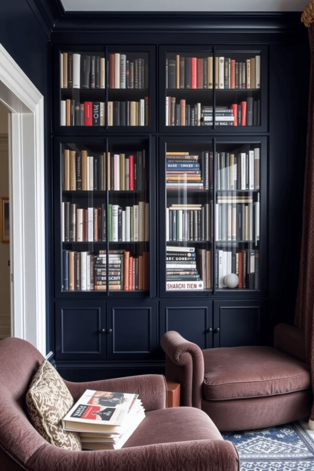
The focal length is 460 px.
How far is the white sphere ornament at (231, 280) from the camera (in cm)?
371.7
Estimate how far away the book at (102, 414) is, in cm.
192.4
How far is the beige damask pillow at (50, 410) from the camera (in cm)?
178.7
